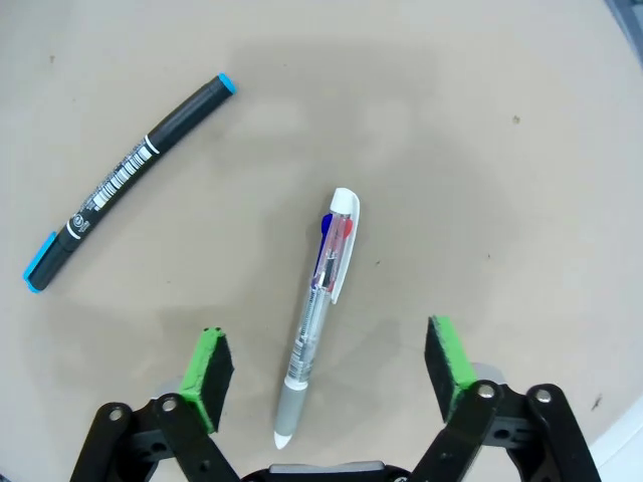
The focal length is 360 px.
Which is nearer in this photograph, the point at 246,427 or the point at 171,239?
the point at 171,239

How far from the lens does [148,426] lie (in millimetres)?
85

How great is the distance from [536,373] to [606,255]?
0.270 ft

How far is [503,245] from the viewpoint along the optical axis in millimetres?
154

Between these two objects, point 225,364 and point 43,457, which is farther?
point 43,457

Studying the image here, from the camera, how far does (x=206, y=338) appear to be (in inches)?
4.88

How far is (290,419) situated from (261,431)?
0.024 m

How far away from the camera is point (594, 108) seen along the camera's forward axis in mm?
133

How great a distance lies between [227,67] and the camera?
0.393 feet

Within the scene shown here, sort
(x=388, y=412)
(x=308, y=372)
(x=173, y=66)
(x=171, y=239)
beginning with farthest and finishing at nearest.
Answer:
(x=388, y=412) → (x=308, y=372) → (x=171, y=239) → (x=173, y=66)

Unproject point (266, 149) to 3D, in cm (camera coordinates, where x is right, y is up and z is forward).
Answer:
(-2.1, 3.7, 13.2)

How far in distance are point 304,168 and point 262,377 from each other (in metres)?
0.102

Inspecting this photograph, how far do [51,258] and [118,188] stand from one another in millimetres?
50

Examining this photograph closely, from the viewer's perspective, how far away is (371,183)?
0.140m

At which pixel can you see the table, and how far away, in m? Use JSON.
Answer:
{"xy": [482, 119], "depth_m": 0.134}

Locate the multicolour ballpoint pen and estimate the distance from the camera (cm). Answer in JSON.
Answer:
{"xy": [324, 281], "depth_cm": 14.6}

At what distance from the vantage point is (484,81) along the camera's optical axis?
0.128 metres

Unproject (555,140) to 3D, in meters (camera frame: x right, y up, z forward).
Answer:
(0.106, 0.050, 0.138)

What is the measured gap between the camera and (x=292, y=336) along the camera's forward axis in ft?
0.533
